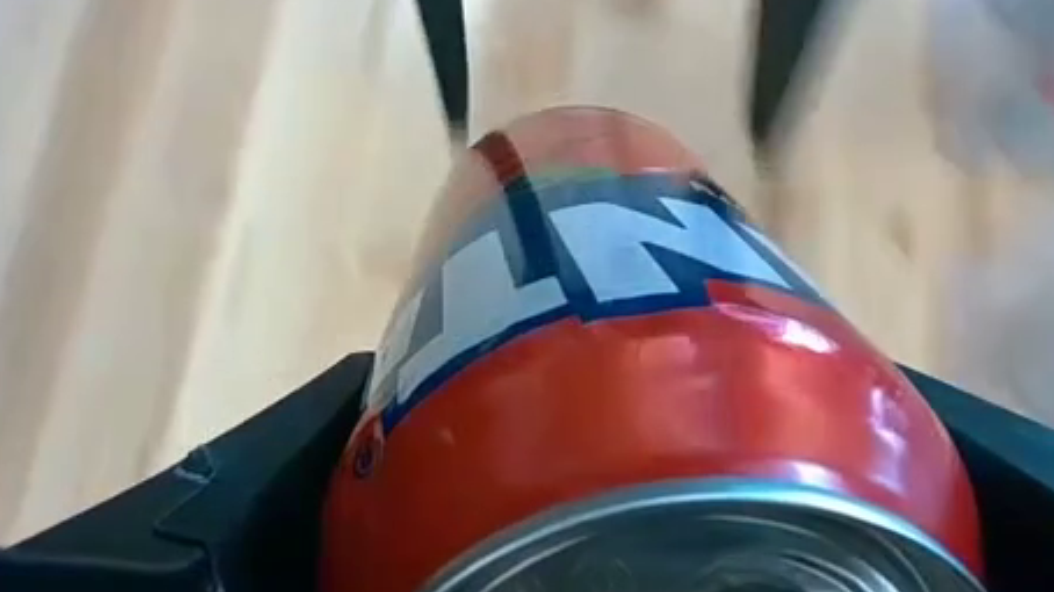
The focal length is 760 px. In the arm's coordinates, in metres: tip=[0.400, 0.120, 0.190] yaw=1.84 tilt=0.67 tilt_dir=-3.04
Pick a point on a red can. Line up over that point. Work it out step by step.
Red can: at (655, 430)
Where the gripper would land: (627, 396)
Offset right in the picture ≈ -0.008 m, after correcting for the viewing angle (in raw pixels, the point is right of the landing spot)
Offset up in the picture ≈ -0.009 m
Picture right, in the arm's axes = (cos(yaw), sin(yaw)) = (cos(1.84), sin(1.84)) = (-0.266, 0.964)
Picture up, in the arm's axes = (-sin(yaw), cos(yaw)) = (-0.964, -0.266)
Move = offset right · picture right + offset up · picture up = -0.008 · (-0.266, 0.964) + (-0.009) · (-0.964, -0.266) = (0.011, -0.005) m
New position = tip + move = (0.400, 0.120) + (0.011, -0.005) = (0.411, 0.115) m
Length of the move = √(0.011² + (-0.005)²) = 0.012 m
Already lined up (within 0.02 m)? 0.012 < 0.02, so yes
